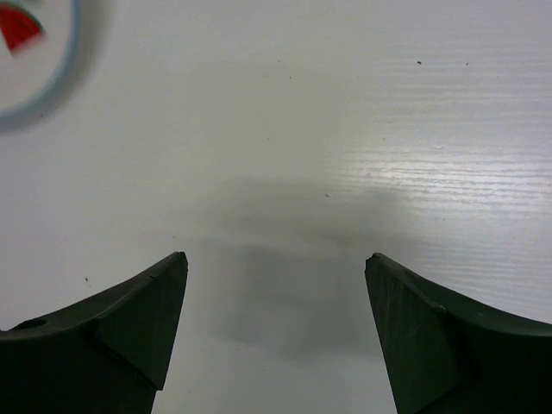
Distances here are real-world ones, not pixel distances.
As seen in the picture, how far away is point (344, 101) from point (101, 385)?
0.617 feet

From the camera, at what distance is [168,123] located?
0.244m

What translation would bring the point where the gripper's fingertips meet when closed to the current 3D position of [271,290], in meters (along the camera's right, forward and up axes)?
(-0.005, 0.079, -0.032)

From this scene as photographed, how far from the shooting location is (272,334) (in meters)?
0.229

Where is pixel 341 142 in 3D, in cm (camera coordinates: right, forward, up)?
(3.7, 21.0, 4.2)

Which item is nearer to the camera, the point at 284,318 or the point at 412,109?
the point at 412,109

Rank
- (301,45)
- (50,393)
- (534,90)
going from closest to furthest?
1. (50,393)
2. (534,90)
3. (301,45)

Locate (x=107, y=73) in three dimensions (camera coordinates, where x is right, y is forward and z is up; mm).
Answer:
(-136, 261, 107)

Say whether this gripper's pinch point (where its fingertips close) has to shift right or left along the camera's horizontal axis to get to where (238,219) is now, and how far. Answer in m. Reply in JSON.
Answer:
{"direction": "left", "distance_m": 0.027}

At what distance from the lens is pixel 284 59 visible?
21.9cm

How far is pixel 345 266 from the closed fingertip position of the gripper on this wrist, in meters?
0.079

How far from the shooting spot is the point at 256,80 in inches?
8.82

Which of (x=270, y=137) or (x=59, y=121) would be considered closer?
(x=270, y=137)

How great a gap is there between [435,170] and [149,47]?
0.708 ft

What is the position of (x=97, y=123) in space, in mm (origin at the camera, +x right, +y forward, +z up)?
(-146, 266, 69)

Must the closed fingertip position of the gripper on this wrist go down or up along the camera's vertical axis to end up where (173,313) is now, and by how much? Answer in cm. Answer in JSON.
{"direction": "down", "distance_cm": 1.8}

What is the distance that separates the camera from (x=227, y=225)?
0.235m

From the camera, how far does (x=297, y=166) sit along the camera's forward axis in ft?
0.716

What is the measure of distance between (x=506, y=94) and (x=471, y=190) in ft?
0.182

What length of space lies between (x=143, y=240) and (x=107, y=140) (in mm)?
84

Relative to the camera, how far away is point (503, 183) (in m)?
0.188

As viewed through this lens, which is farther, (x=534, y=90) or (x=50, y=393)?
(x=534, y=90)

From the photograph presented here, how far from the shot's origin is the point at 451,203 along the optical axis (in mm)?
196

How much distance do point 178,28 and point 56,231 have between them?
0.626 feet

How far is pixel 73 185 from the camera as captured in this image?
0.899ft

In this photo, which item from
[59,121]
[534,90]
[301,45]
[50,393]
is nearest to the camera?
[50,393]

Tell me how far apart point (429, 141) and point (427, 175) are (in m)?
0.020
